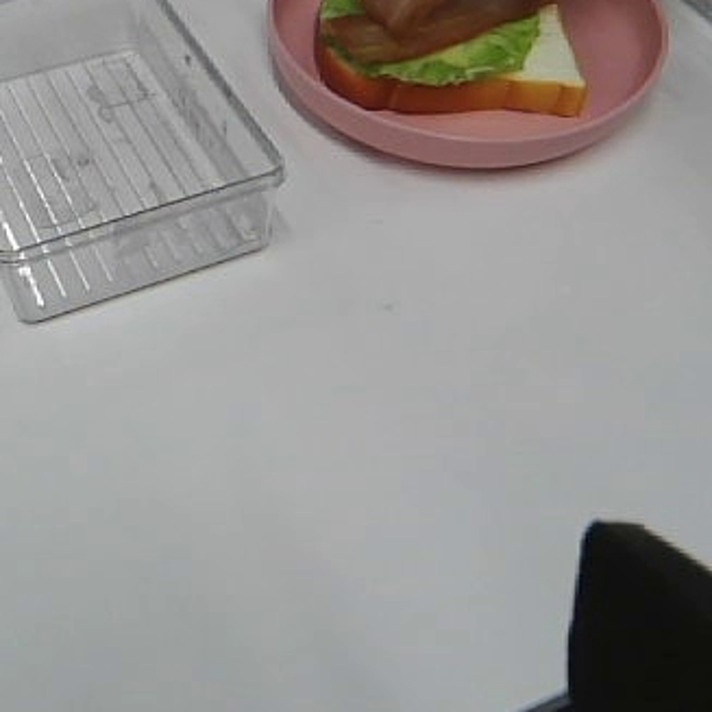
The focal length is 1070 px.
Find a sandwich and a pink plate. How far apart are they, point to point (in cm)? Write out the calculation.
Sandwich: at (490, 51), depth ≈ 55.6 cm
Pink plate: at (615, 25), depth ≈ 58.8 cm
Gap in the image plane ≈ 7.8 cm
Depth gap = 58.8 - 55.6 = 3.2 cm
Distance = √(gap in the image plane² + depth gap²) = √(7.8² + 3.2²) = 8.4 cm
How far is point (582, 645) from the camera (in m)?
0.118
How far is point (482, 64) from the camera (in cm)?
54.9
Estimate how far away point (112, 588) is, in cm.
38.8
